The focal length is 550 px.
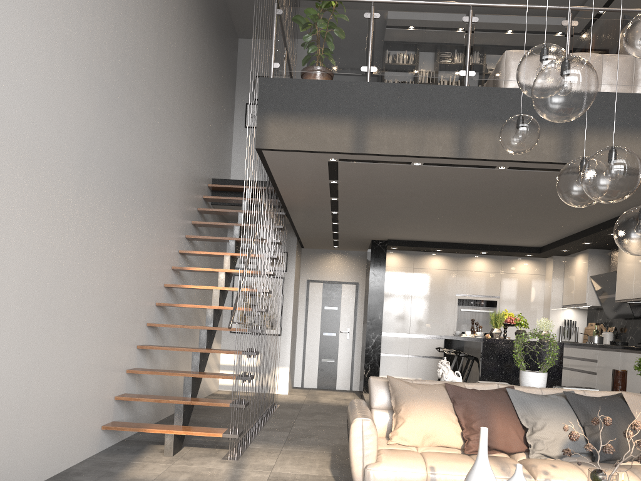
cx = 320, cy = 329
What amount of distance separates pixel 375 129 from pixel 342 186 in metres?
1.15

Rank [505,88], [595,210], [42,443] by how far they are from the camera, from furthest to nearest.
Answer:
[595,210] > [505,88] > [42,443]

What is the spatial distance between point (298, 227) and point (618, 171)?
6277 millimetres

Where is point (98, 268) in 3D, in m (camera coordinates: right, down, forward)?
(-1.80, -0.49, 4.44)

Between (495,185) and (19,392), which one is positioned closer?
(19,392)

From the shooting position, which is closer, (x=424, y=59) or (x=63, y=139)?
(x=63, y=139)

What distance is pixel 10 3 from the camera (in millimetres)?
3118

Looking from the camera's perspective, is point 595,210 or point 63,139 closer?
point 63,139

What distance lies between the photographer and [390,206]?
6533 millimetres

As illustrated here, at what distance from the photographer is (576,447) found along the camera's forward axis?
371 centimetres

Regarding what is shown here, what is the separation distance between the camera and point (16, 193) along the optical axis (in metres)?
3.28

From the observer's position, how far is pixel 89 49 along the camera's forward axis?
13.4 feet

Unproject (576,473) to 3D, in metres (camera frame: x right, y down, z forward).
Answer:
(1.56, 0.88, 3.34)

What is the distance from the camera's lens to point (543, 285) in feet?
30.3

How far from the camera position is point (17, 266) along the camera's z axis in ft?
10.9

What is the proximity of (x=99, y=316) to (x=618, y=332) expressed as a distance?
6980mm

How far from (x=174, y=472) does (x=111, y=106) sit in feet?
9.86

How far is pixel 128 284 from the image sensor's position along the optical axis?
5.08 m

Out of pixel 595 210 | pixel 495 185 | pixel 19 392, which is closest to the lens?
pixel 19 392

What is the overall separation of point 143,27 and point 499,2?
5.36 m

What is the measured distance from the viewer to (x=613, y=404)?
3838 mm

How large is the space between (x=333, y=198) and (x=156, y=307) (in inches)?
91.4

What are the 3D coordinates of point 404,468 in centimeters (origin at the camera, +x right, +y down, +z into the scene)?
(51, 84, 333)
